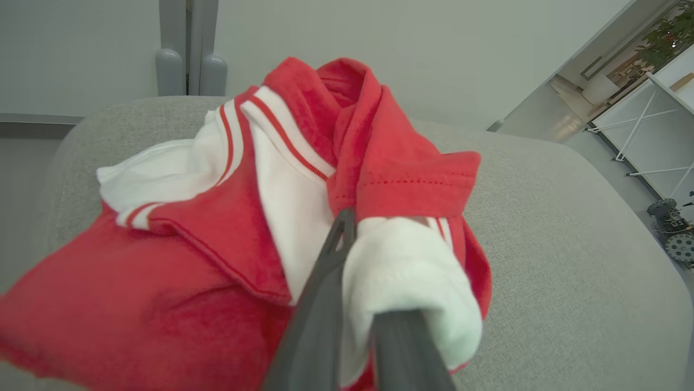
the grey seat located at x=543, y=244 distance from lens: 0.33 m
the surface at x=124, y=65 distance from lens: 0.43 m
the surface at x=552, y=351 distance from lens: 0.24 m
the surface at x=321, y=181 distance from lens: 0.13 m
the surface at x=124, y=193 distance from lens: 0.13 m
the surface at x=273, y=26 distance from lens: 0.46 m
